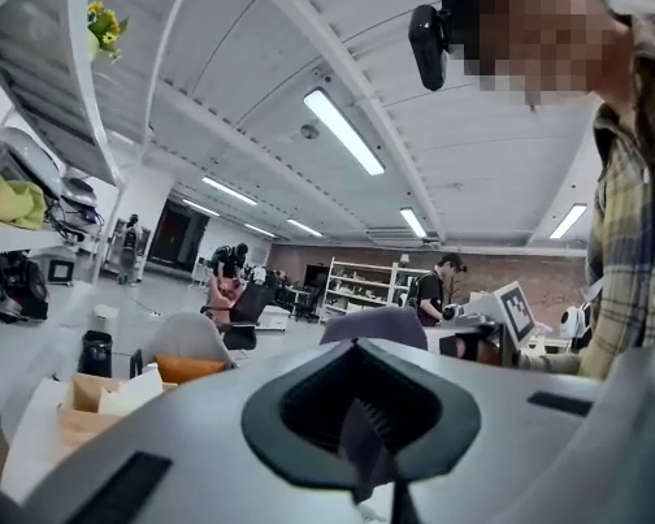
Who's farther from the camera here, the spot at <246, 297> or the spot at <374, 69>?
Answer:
spot at <246, 297>
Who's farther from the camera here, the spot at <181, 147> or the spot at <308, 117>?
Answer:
spot at <181, 147>
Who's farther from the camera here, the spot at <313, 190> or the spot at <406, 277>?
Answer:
spot at <406, 277>
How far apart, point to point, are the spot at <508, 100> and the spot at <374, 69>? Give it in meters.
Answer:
1.2
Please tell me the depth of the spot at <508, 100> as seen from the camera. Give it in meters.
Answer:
0.9
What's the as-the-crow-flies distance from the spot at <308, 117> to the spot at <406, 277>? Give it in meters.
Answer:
3.8
